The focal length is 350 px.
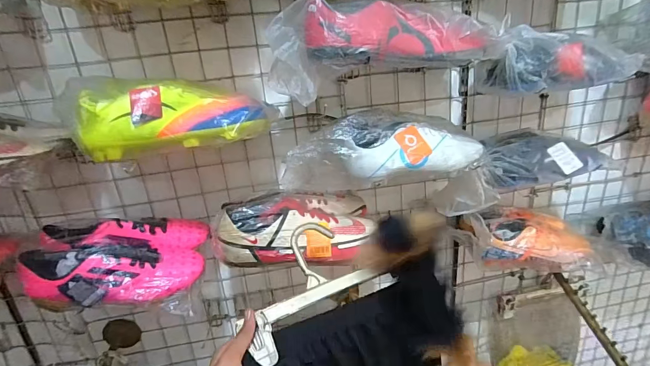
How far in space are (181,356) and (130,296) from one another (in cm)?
39.5

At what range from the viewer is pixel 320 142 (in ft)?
1.849

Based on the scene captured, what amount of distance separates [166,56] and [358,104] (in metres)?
0.360

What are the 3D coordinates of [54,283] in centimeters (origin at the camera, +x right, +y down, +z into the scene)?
(-39.5, 14.7, 51.4)

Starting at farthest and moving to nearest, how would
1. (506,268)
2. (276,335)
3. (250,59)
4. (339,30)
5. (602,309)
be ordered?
(602,309) → (506,268) → (250,59) → (339,30) → (276,335)

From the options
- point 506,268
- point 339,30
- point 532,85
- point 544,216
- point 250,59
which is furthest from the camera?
point 506,268

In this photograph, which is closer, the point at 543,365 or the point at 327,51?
the point at 327,51

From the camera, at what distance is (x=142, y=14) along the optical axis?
0.580 meters

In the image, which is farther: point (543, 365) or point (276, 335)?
point (543, 365)

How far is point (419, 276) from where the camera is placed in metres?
0.418

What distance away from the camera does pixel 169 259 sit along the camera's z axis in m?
0.574

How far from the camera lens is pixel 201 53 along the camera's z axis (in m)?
0.618

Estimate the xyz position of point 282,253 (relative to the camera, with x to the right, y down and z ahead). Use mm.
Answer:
(-65, 107, 534)

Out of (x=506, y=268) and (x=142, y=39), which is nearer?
(x=142, y=39)

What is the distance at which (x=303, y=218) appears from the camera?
0.562 m

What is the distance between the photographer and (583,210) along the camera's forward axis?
2.896 ft

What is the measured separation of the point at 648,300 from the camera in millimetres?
1046

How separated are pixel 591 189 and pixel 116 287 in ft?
3.398

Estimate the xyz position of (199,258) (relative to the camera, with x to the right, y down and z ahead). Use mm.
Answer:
(-212, 128, 593)

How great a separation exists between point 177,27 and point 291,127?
25.7cm

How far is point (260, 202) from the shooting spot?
54.8cm

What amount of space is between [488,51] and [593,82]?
0.634ft

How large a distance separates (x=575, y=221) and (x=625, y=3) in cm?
49.3
